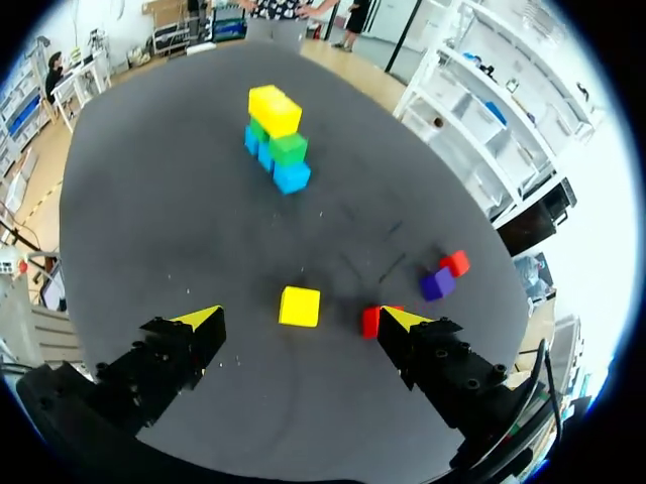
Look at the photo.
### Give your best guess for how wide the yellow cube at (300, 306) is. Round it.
roughly 3 cm

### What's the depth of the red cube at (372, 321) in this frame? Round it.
Roughly 18 cm from the viewpoint.

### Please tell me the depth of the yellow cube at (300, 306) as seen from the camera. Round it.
17 cm or so.

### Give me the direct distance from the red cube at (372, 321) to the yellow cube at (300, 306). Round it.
~7 cm

